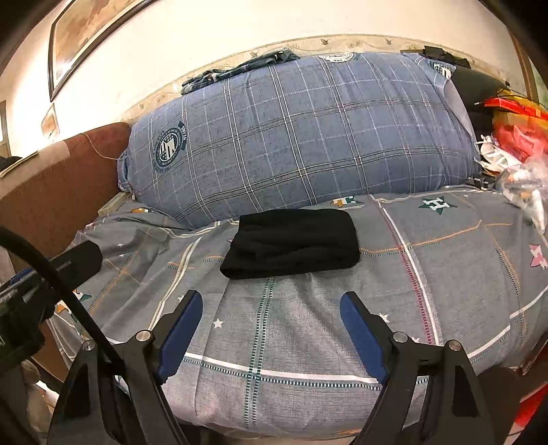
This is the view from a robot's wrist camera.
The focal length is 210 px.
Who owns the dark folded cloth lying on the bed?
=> The photo can't show who owns it, so I can't tell.
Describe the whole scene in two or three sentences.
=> A bed is covered with a grey-blue spread decorated with stripes and stars, and a dark folded cloth lies on it. A wide blue plaid cushion or headboard stands at the back against a pale wall, with plastic bags off to the right. Black gripper parts show along the bottom and left edges.
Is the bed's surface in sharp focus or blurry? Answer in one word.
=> Sharp
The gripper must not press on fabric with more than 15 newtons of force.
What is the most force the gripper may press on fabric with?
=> It may press with at most 15 newtons.
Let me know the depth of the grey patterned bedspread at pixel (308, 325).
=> 10.3 inches
